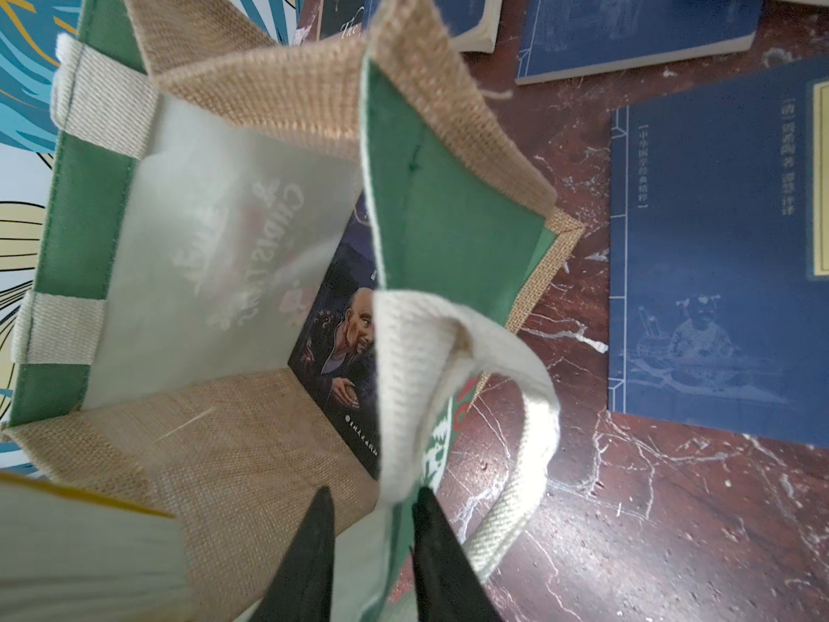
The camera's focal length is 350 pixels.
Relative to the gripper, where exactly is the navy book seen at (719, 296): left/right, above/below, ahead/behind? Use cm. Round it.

19 cm to the right; 0 cm up; 12 cm forward

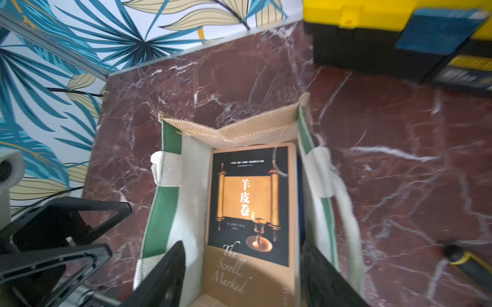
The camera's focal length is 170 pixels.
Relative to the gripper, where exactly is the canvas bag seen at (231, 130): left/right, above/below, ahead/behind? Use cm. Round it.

1 cm to the left; 2 cm up; 14 cm forward

